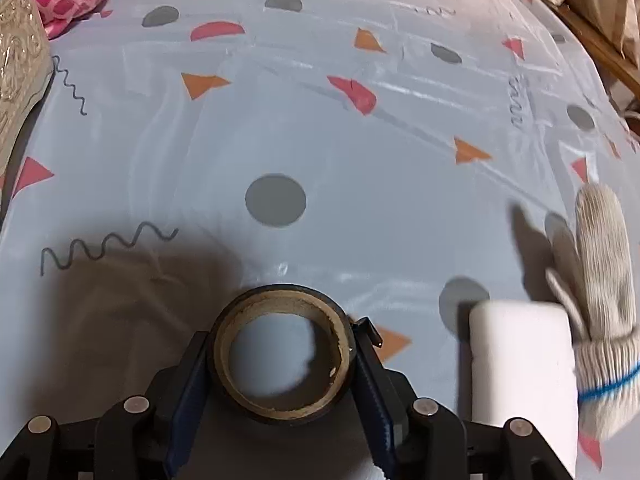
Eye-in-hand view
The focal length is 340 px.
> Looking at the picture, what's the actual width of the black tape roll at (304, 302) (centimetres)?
4.8 centimetres
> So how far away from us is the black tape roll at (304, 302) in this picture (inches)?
4.7 inches
